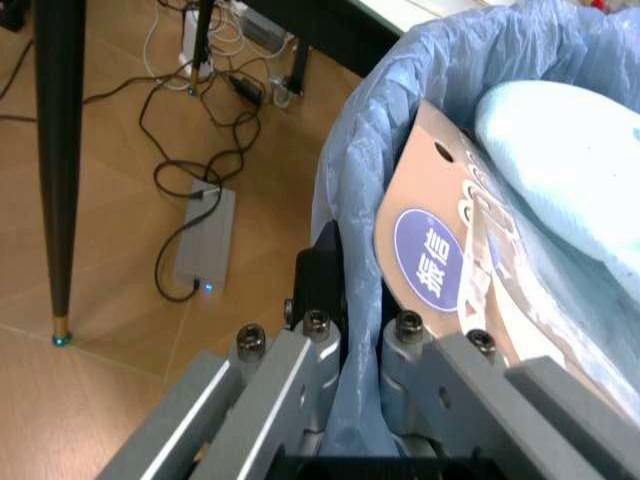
<question>What's the depth to point 79,371, in mm?</question>
<answer>703 millimetres</answer>
<question>Tell me by how much point 237,223 is farther from the camera than point 54,432. In mm, please.</question>
<answer>385 millimetres</answer>
<question>How far away does point 294,189 sit from the point where this was shot, in mm?</question>
<answer>1200 millimetres</answer>
<question>Find the depth of point 275,305. In mm, please.</question>
<answer>968 millimetres</answer>
<question>For this image, determine the depth of point 289,137. In mm, please.</question>
<answer>1307 millimetres</answer>
<question>What depth would a depth sensor at the camera report for point 280,203, in mm?</question>
<answer>1144 millimetres</answer>
